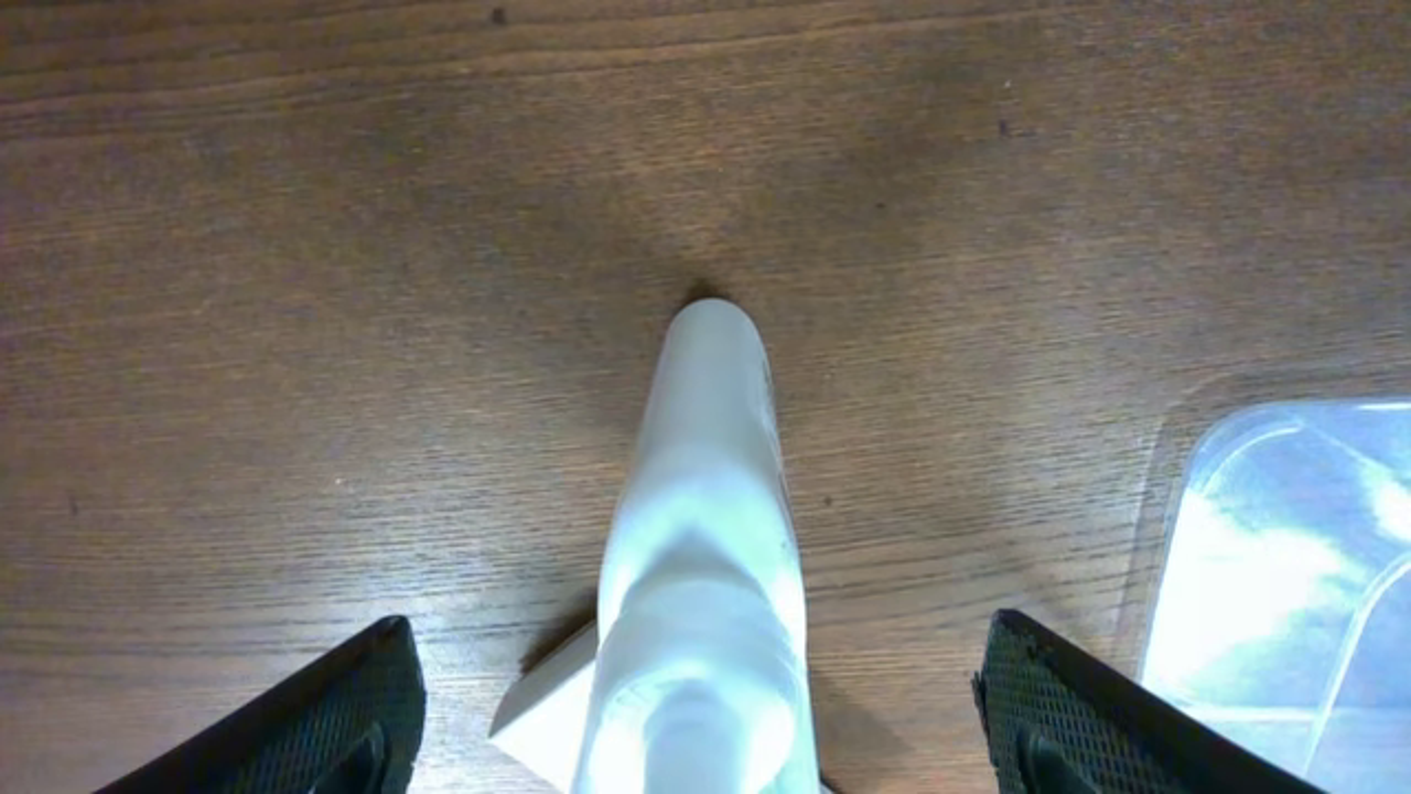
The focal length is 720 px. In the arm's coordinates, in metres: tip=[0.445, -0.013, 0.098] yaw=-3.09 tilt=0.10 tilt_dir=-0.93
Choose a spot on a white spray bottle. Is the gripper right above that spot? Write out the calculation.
White spray bottle: pixel (697, 706)
Spot straight below the gripper: (701, 651)
Gap right in the image ≈ 0.000 m
Gap up in the image ≈ 0.005 m (measured parallel to the ground, though from here the point appears below the landing spot)
Image right, in the arm's axes = (cos(yaw), sin(yaw)) = (cos(-3.09), sin(-3.09)) = (-0.999, -0.052)
Image up, in the arm's axes = (-sin(yaw), cos(yaw)) = (0.052, -0.999)
Move = gap right × image right + gap up × image up = 0.000 × (-0.999, -0.052) + 0.005 × (0.052, -0.999) = (0.000, -0.005) m
Target = tip + move = (0.445, -0.013) + (0.000, -0.005) = (0.445, -0.018) m
Length of the move = √(0.000² + (-0.005)²) = 0.005 m
Lined up (within 0.02 m)? 0.005 < 0.02, so yes
